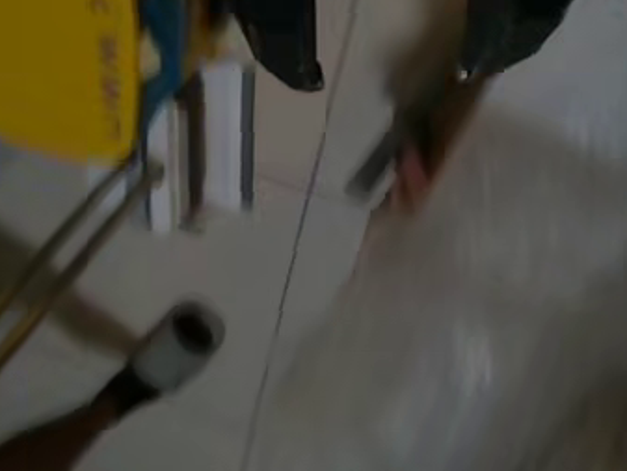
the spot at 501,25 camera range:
86 millimetres
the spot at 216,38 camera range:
849 millimetres
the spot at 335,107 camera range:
896 millimetres
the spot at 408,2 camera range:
804 millimetres
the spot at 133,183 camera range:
870 millimetres
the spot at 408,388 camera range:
404 millimetres
